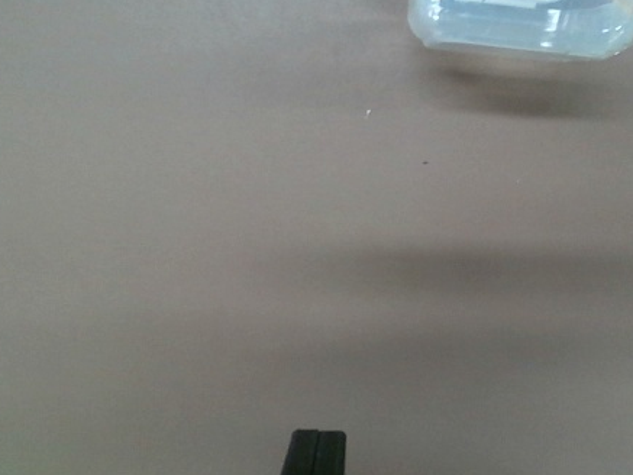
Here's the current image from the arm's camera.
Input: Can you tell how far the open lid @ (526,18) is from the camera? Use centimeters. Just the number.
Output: 32.2
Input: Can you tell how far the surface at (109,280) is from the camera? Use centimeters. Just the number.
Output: 42.1
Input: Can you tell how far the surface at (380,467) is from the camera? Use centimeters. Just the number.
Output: 44.4
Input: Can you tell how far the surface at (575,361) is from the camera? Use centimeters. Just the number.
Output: 40.4
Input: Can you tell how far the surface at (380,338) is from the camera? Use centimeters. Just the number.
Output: 41.4
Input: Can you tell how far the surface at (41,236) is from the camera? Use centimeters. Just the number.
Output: 41.7
